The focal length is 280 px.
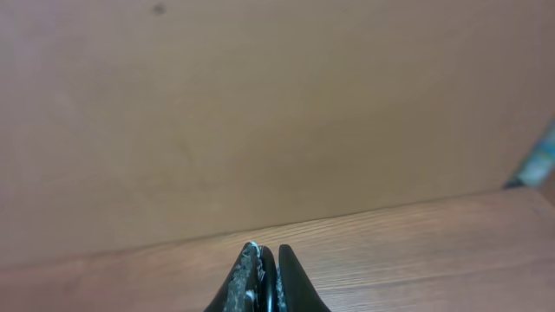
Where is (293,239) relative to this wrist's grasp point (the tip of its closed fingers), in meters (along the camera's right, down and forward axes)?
(0.044, 0.165, 0.566)

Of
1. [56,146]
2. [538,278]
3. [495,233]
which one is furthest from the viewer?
[495,233]

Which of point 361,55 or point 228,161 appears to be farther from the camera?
point 228,161

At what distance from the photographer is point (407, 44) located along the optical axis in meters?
0.402

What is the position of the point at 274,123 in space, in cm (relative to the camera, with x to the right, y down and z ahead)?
(-0.1, -5.4, 48.4)

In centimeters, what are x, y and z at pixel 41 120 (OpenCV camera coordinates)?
(-37.0, -5.4, 44.1)

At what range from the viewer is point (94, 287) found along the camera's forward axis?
0.661 meters

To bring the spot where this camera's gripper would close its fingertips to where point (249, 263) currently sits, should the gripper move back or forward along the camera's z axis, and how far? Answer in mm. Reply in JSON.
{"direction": "back", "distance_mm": 18}

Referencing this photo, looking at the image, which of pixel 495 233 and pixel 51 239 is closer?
pixel 495 233

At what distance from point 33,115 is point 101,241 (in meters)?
0.367

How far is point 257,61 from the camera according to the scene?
1.322 ft

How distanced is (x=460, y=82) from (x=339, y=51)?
0.718 ft

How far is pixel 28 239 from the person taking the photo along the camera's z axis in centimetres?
64.9

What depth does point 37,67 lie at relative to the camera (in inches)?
15.05

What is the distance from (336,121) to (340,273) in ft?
1.059

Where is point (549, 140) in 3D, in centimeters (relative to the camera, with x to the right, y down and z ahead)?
(57.0, -2.9, 57.9)

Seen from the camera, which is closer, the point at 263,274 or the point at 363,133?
the point at 263,274

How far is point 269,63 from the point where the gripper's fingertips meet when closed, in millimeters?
354

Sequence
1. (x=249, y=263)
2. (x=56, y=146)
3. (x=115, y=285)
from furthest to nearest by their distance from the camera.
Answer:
(x=115, y=285)
(x=56, y=146)
(x=249, y=263)

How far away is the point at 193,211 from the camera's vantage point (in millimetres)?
629

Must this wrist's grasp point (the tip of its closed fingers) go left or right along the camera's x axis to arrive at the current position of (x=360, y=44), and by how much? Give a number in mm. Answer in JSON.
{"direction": "right", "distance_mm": 121}

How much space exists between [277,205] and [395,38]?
1.336 ft

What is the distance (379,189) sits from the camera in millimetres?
629

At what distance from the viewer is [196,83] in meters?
0.420

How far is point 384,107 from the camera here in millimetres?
477

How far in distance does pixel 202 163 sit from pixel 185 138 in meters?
0.066

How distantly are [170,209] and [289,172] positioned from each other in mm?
276
